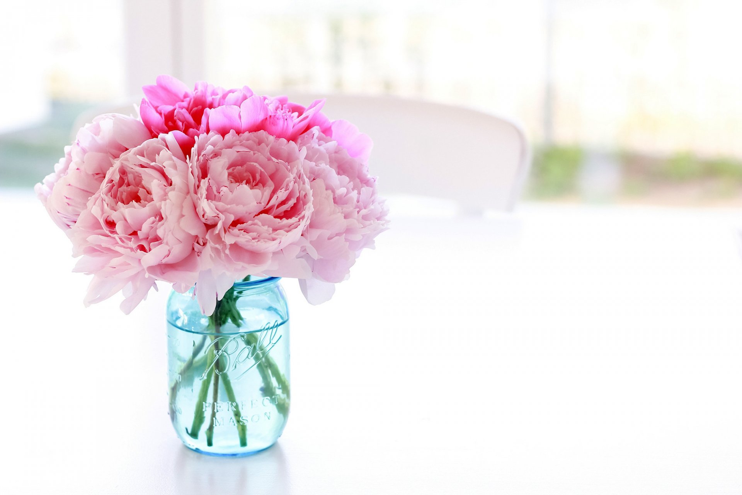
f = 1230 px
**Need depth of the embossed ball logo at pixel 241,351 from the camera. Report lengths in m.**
approx. 0.788 m

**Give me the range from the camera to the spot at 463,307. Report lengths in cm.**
approx. 109.7 cm

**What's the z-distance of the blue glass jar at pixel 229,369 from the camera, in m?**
approx. 0.788 m

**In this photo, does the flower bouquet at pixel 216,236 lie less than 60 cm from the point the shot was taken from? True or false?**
false

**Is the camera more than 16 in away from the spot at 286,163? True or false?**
true

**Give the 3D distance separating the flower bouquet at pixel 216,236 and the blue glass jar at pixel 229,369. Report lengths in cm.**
approx. 11.3 cm

